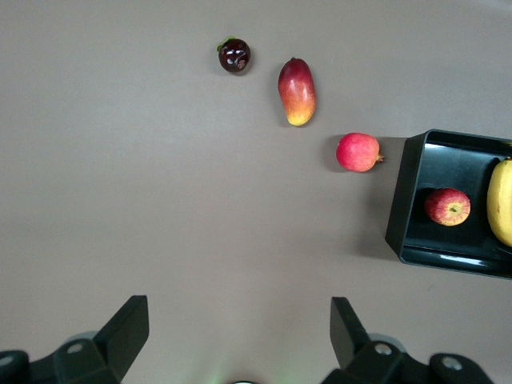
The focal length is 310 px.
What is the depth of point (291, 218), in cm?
65.9
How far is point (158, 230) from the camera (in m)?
0.677
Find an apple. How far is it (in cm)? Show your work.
Position in the image: (448, 206)
Endpoints: (447, 188), (447, 226)
Apparent span = 226 - 188 = 38 px
Physical span ~ 7.1 cm
Distance from the camera = focal length * physical span / apparent span = 310 * 7.1 / 38 = 57.9 cm
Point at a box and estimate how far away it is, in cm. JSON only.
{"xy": [407, 200], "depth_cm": 56.2}
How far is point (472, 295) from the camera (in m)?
0.664
